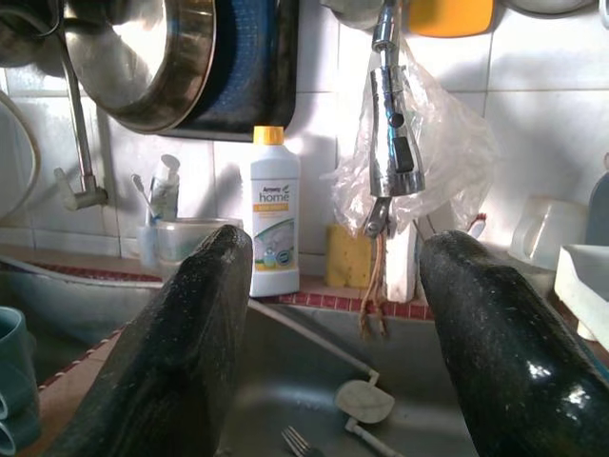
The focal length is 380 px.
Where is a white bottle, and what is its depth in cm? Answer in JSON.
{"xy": [271, 173], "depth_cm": 49.5}
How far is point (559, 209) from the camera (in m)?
0.469
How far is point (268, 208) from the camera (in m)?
0.503
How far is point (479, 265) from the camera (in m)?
0.076
